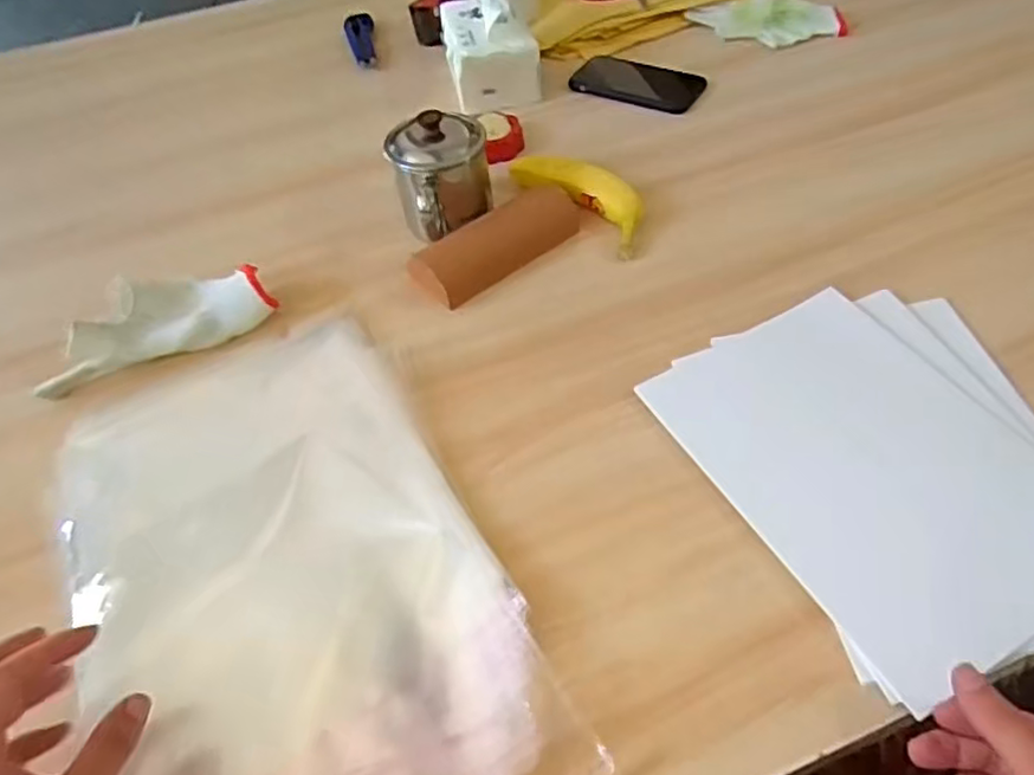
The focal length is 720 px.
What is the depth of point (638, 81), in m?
0.838
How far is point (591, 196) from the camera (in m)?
0.676
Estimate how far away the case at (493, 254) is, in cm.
65.5
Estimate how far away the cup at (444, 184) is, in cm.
66.5
